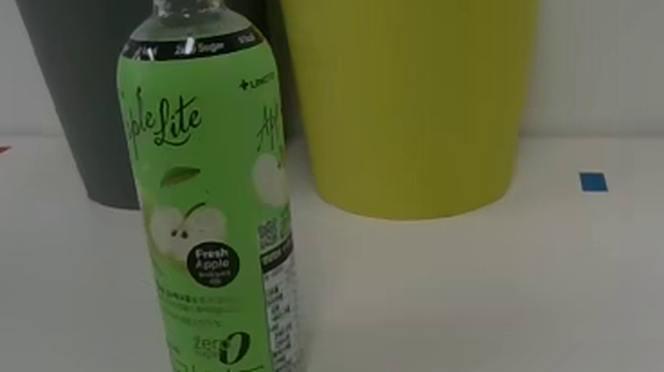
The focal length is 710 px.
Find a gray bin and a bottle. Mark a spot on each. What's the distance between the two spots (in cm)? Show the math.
Gray bin: at (83, 9), depth ≈ 45.7 cm
Bottle: at (213, 187), depth ≈ 27.1 cm
Difference across the image ≈ 17.6 cm
Depth difference = 45.7 − 27.1 = 18.6 cm
Total distance = √(difference across the image² + depth difference²) = √(17.6² + 18.6²) = 25.6 cm
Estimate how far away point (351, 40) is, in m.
0.440
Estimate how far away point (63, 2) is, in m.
0.459
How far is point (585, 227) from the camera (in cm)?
47.7
